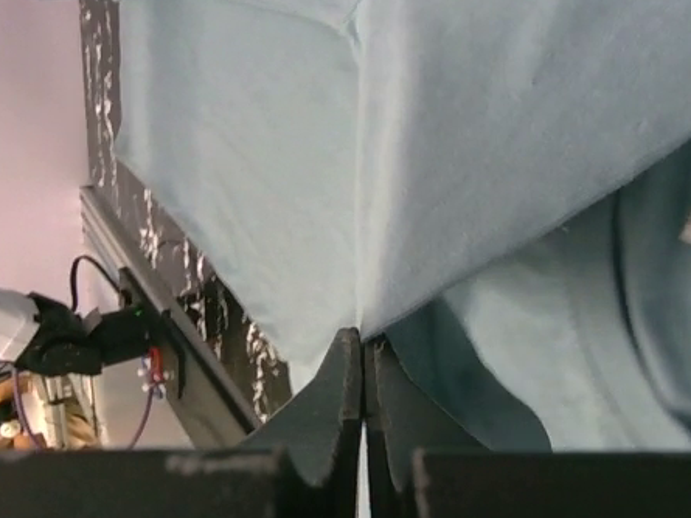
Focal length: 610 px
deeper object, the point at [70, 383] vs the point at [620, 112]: The point at [70, 383].
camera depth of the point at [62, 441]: 167.2 centimetres.
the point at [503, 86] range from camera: 20.2 centimetres.
